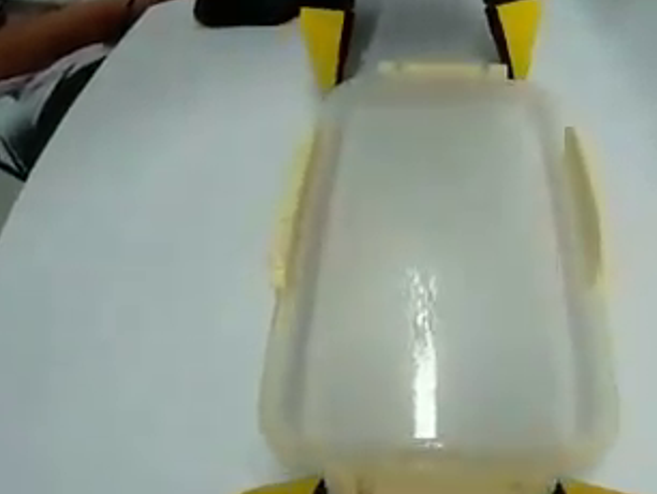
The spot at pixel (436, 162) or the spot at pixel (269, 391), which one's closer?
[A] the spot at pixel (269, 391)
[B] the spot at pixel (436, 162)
A

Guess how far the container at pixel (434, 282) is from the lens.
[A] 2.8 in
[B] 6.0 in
B

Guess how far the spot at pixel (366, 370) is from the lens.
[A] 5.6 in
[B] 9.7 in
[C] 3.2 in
A

